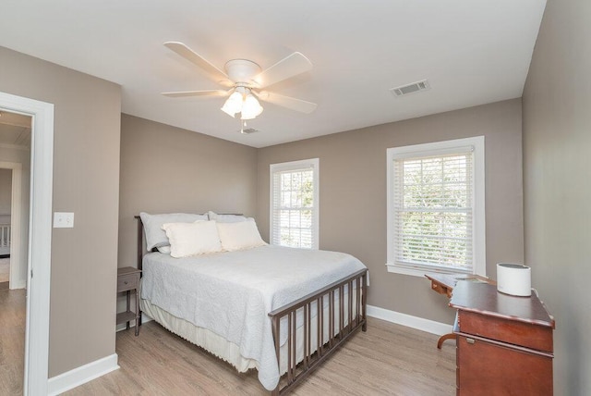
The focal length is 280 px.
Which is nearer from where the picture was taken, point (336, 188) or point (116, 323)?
point (116, 323)

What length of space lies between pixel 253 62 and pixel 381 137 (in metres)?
2.16

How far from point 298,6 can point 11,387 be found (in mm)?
3367

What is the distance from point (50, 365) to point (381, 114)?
149 inches

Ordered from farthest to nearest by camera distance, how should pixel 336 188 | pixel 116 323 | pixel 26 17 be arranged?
pixel 336 188
pixel 116 323
pixel 26 17

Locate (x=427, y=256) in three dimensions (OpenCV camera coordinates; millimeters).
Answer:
(1533, 683, 3230)

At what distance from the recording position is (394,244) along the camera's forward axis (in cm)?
346

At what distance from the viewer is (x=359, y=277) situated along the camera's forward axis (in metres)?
3.06

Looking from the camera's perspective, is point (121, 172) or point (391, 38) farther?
point (121, 172)

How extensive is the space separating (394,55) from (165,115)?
261cm

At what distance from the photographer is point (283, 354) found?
6.84ft

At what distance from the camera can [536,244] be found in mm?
2037

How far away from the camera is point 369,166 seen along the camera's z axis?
369cm

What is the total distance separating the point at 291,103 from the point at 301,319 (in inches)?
69.4

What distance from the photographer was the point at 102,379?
2.24 m

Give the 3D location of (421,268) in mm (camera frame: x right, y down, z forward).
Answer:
(1475, 827, 3244)

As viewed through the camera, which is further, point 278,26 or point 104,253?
point 104,253

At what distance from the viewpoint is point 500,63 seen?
2.10 metres

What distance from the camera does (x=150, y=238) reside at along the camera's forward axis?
3.16 m

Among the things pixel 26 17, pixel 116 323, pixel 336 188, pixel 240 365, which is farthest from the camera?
pixel 336 188

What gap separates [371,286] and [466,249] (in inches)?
48.3

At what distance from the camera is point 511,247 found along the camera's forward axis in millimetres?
2768

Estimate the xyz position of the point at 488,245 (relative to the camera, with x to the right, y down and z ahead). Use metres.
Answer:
(2.00, 0.49, 2.87)
